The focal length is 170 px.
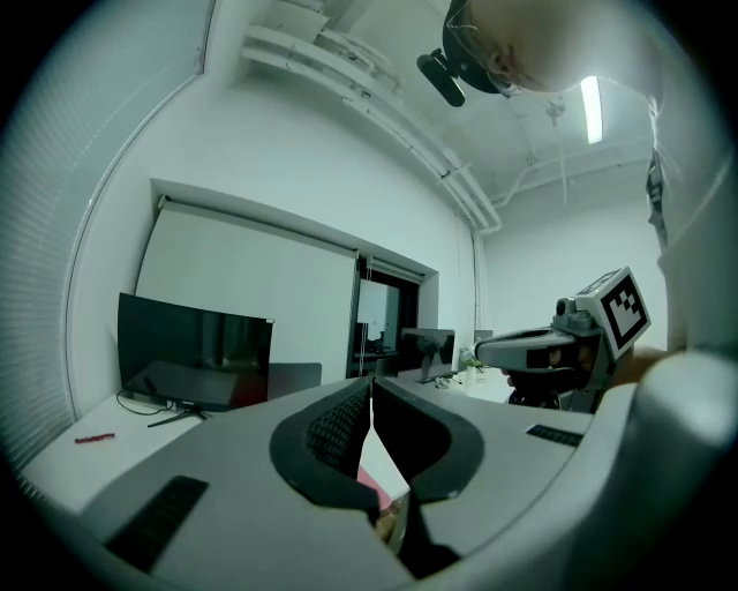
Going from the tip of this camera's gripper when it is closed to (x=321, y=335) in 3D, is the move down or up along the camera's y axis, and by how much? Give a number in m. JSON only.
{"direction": "down", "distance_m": 0.218}

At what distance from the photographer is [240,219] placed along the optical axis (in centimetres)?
84.5

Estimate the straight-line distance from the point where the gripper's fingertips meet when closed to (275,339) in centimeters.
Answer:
102.2

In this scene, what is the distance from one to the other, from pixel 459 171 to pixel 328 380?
233.6 cm

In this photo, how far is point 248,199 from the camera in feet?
2.466

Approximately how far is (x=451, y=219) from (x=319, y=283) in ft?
6.650

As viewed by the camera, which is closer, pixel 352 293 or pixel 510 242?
pixel 352 293

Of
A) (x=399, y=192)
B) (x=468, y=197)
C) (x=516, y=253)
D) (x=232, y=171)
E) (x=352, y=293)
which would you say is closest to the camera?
(x=232, y=171)

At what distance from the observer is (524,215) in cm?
217.4

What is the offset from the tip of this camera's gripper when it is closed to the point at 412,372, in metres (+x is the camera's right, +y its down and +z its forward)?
(0.279, 0.471, 0.985)

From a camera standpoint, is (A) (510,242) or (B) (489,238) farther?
(B) (489,238)

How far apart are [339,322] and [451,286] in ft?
4.634

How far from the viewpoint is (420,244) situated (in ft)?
5.312

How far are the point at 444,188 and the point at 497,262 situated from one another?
1.518m

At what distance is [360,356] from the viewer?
1.425 metres

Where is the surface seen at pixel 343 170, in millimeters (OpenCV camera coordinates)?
(-201, -945, 1151)

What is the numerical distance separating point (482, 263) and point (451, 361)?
2019 millimetres

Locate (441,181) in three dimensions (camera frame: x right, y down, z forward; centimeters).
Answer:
(83.4, -131.5, 173.8)

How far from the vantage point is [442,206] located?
2050 mm

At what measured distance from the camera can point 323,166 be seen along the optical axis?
41.52 inches

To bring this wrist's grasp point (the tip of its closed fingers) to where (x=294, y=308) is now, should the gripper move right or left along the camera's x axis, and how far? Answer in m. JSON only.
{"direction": "left", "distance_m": 0.469}

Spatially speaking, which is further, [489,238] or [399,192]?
[489,238]

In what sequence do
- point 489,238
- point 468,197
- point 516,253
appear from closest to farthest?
point 468,197, point 516,253, point 489,238

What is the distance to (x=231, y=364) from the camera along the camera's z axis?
52.1cm

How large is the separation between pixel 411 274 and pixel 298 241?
1.157 meters

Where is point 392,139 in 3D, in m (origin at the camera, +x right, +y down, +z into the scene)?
(0.251, -1.691, 1.511)

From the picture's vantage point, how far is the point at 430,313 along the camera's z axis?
1.760 m
